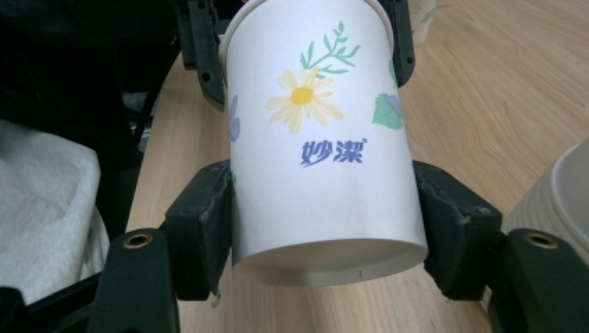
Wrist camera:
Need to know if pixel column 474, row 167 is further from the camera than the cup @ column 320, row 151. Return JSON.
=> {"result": true}
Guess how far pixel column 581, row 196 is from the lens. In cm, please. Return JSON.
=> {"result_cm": 10.5}
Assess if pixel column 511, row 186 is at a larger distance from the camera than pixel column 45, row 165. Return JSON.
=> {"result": false}
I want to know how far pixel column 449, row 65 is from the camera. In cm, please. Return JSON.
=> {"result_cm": 32.7}
